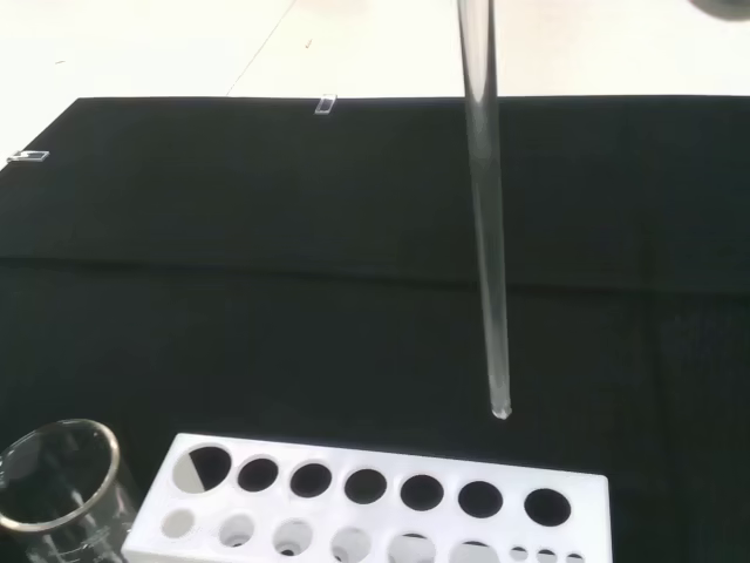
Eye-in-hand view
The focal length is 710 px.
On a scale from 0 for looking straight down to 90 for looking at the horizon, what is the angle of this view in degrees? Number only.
51

